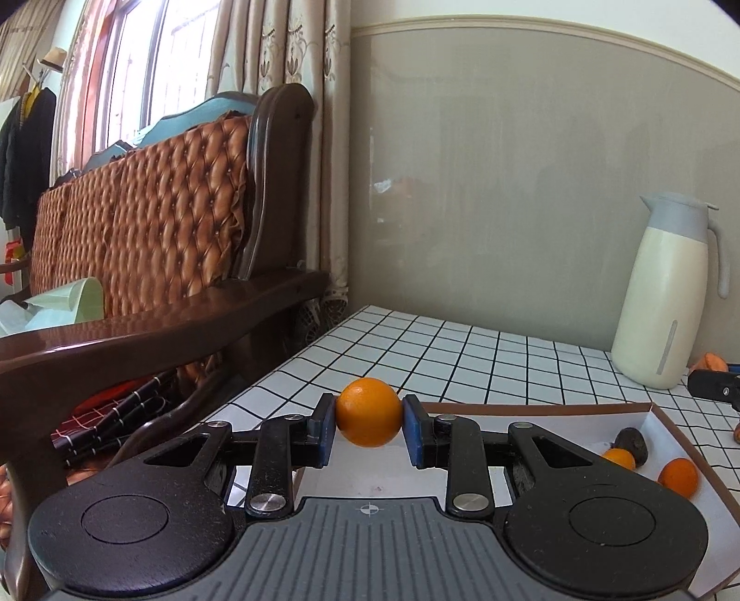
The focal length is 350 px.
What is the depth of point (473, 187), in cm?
53.0
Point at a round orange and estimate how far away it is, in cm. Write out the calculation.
Position in the image: (369, 412)
Edges: (369, 377), (369, 447)
Size in pixels = 447 − 377 = 70 px
Real size ≈ 3.0 cm
Depth = focal length × real size / size in pixels = 350 × 3.0 / 70 = 15.0 cm
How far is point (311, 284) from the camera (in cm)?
55.9
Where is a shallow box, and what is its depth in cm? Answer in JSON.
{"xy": [532, 412], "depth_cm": 26.5}
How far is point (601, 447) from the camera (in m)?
0.26
